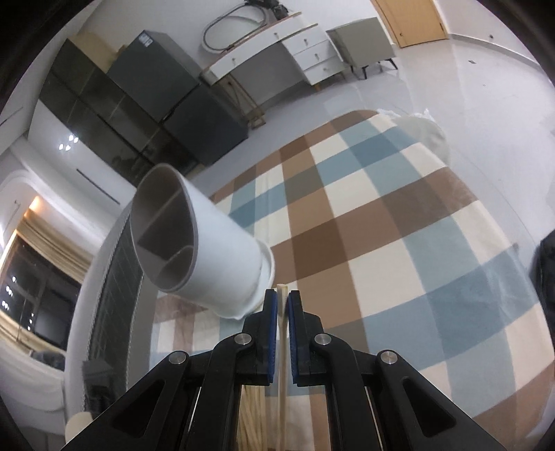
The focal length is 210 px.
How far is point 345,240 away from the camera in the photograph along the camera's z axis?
0.760ft

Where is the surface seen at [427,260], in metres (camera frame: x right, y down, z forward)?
(0.135, 0.018, 0.166)

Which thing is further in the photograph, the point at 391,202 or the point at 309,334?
the point at 391,202

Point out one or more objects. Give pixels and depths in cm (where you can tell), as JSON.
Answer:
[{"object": "holder", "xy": [205, 250], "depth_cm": 17.9}, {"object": "wooden door", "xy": [409, 20]}, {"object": "white dresser", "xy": [310, 52]}, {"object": "white cloth", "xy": [426, 132], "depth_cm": 43.2}]

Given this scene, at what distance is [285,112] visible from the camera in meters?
1.538

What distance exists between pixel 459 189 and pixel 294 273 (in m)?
0.219

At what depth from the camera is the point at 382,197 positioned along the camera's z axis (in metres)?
0.230

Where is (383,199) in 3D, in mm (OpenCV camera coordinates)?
(118, -49, 228)

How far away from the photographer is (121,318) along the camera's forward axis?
614 millimetres

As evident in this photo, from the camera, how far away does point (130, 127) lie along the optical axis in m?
1.379

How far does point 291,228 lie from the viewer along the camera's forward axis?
0.288m

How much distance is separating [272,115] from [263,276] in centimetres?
183.0

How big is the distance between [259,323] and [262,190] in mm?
319

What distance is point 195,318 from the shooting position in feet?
1.002

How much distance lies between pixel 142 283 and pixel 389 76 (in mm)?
1975

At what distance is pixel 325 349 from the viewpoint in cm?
7.0

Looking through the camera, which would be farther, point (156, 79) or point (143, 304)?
point (156, 79)

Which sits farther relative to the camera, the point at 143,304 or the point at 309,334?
the point at 143,304
